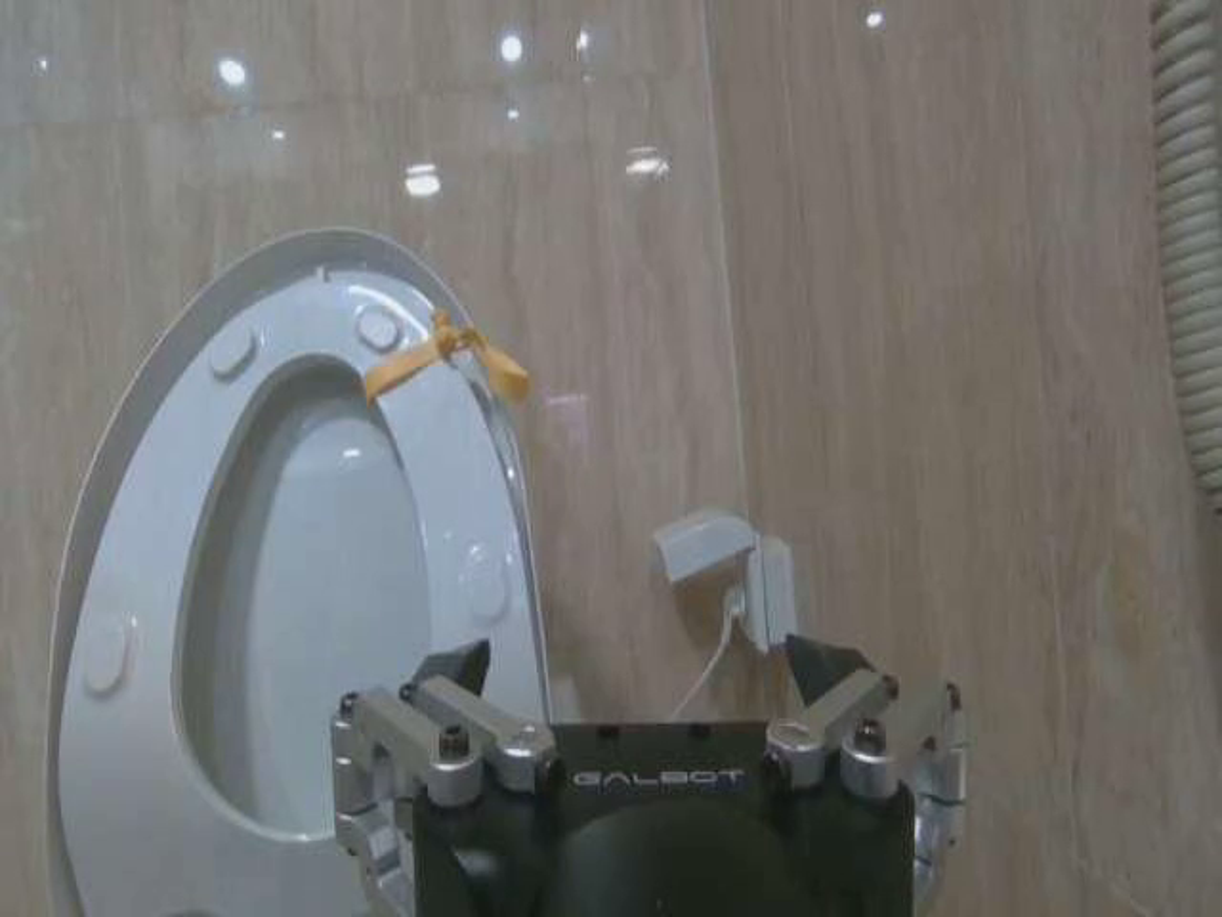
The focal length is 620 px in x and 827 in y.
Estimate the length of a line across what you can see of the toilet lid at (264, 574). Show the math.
Real size ≈ 37.7 cm
Opposite edges: (63, 574), (531, 574)
Size in pixels = 531 − 63 = 468 px
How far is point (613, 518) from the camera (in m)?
0.85
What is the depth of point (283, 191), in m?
0.83
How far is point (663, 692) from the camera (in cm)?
83.2
